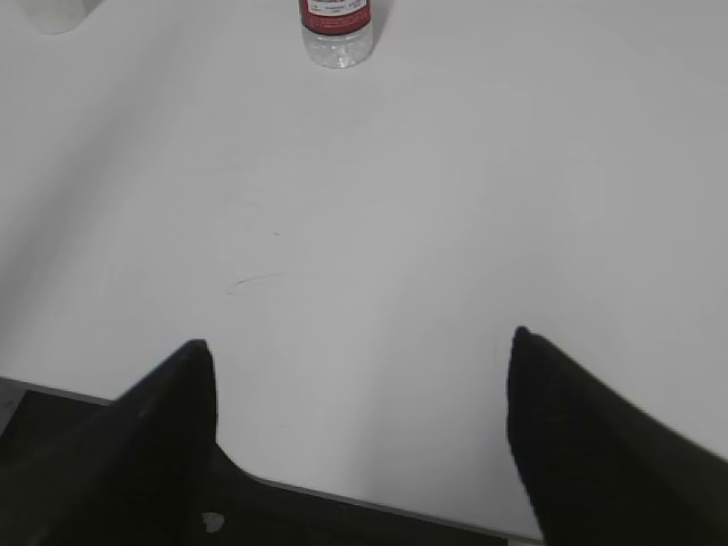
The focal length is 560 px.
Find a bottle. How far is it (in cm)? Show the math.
Location: (337, 25)
Edge pixels: (303, 34), (372, 34)
Size in the image = 372 - 303 = 69 px
True size ~ 6.2 cm
Distance from the camera = focal length * true size / size in the image = 560 * 6.2 / 69 = 50.3 cm
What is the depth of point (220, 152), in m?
0.450
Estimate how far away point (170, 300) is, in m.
0.374
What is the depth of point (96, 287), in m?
0.382
